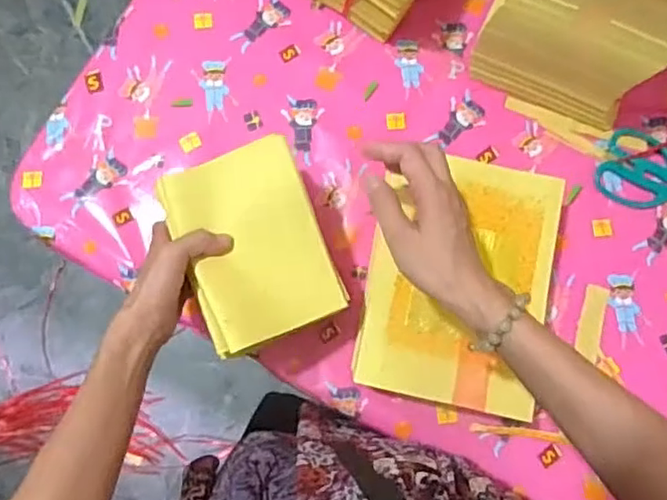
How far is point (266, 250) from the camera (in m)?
0.512
